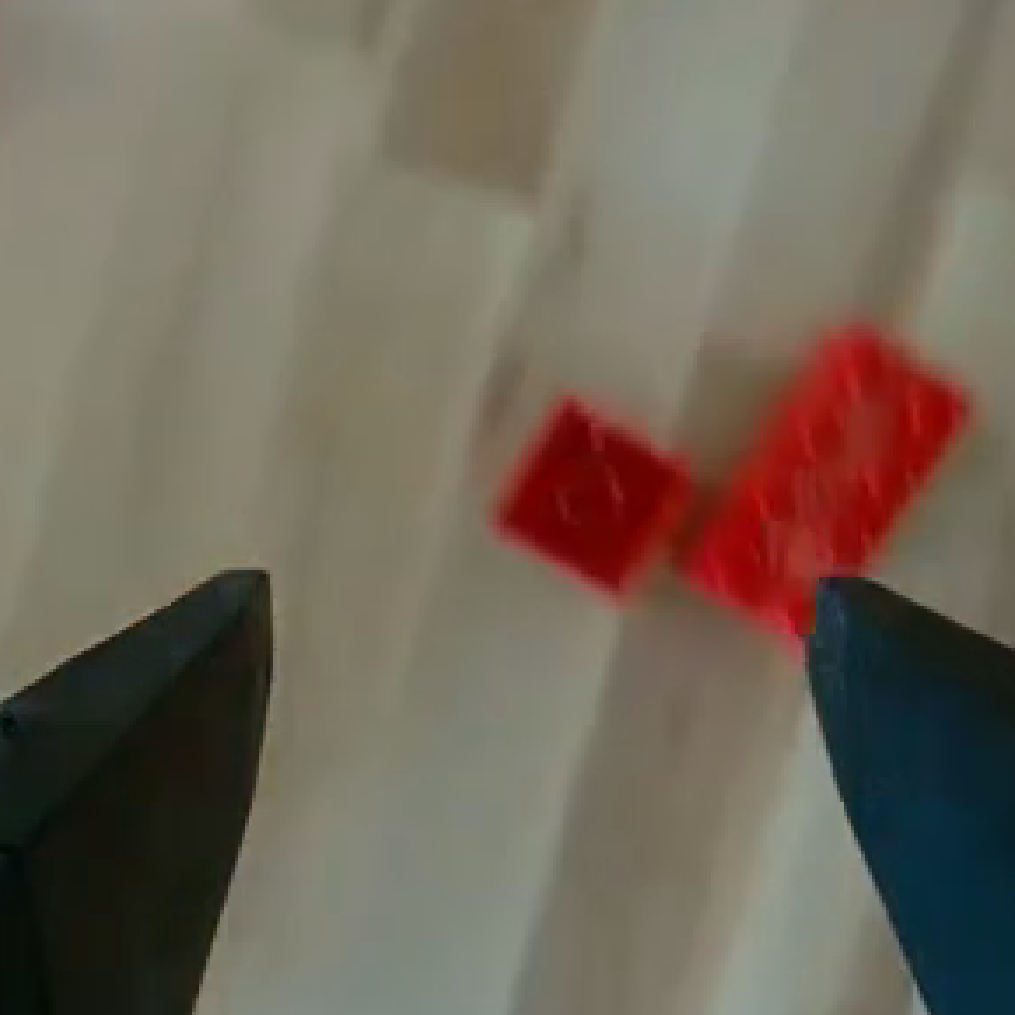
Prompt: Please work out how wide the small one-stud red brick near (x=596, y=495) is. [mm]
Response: Approximately 33 millimetres.

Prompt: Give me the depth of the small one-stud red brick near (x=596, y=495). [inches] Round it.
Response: Approximately 9 inches.

